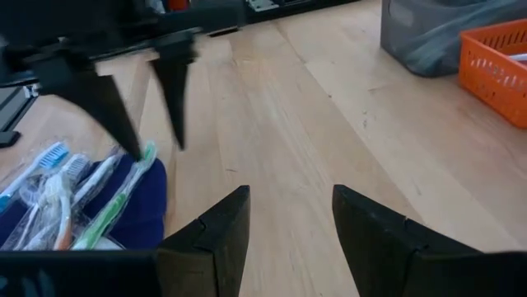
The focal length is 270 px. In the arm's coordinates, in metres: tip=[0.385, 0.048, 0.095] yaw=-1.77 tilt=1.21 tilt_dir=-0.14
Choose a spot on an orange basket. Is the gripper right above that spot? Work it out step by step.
Orange basket: pixel (492, 74)
Where the gripper would land: (306, 289)
Gap right in the picture ≈ 0.200 m
Gap up in the picture ≈ 0.167 m
Picture right, in the arm's axes = (cos(yaw), sin(yaw)) = (cos(-1.77), sin(-1.77)) = (-0.198, -0.980)
Picture up, in the arm's axes = (-sin(yaw), cos(yaw)) = (0.980, -0.198)
Move = gap right × picture right + gap up × picture up = 0.200 × (-0.198, -0.980) + 0.167 × (0.980, -0.198) = (0.124, -0.229) m
New position = tip + move = (0.385, 0.048) + (0.124, -0.229) = (0.509, -0.181) m
Length of the move = √(0.124² + (-0.229)²) = 0.260 m
Lined up (within 0.02 m)? 0.260 ≥ 0.02, so no
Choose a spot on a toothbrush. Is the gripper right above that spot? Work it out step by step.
Toothbrush: pixel (86, 242)
Where the gripper would land: (306, 289)
Gap right in the picture ≈ -0.156 m
Gap up in the picture ≈ 0.032 m
Picture right, in the arm's axes = (cos(yaw), sin(yaw)) = (cos(-1.77), sin(-1.77)) = (-0.198, -0.980)
Picture up, in the arm's axes = (-sin(yaw), cos(yaw)) = (0.980, -0.198)
Move = gap right × picture right + gap up × picture up = -0.156 × (-0.198, -0.980) + 0.032 × (0.980, -0.198) = (0.062, 0.147) m
New position = tip + move = (0.385, 0.048) + (0.062, 0.147) = (0.447, 0.195) m
Length of the move = √(0.062² + 0.147²) = 0.160 m
Lined up (within 0.02 m)? 0.160 ≥ 0.02, so no
